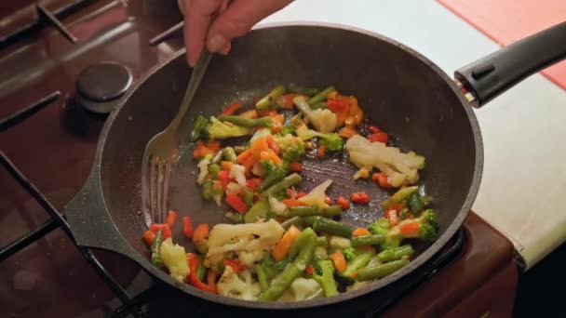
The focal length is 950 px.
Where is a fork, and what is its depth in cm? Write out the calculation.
Position in the image: (166, 152)
Edge pixels: (147, 223), (205, 48)
Size in the image = sqrt((205 - 147)**2 + (223 - 48)**2) = 184 px
Real size ~ 12.6 cm
Distance = focal length * real size / size in the image = 950 * 12.6 / 184 = 65.1 cm
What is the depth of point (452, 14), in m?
0.751
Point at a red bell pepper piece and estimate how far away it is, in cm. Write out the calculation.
Position in the image: (194, 274)
Edge pixels: (187, 253), (208, 292)
Size in the image = sqrt((208 - 187)**2 + (292 - 253)**2) = 44 px
Real size ~ 2.8 cm
Distance = focal length * real size / size in the image = 950 * 2.8 / 44 = 60.5 cm
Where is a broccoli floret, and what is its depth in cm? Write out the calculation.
Position in the image: (422, 230)
Edge pixels: (387, 234), (437, 223)
Size in the image = sqrt((437 - 387)**2 + (234 - 223)**2) = 51 px
Real size ~ 3.3 cm
Distance = focal length * real size / size in the image = 950 * 3.3 / 51 = 61.5 cm
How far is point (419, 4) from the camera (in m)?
0.764
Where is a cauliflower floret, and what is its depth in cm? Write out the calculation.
Position in the image: (385, 160)
Edge pixels: (346, 144), (418, 174)
Size in the image = sqrt((418 - 346)**2 + (174 - 144)**2) = 78 px
Real size ~ 5.3 cm
Distance = focal length * real size / size in the image = 950 * 5.3 / 78 = 64.6 cm
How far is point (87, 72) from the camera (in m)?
0.685
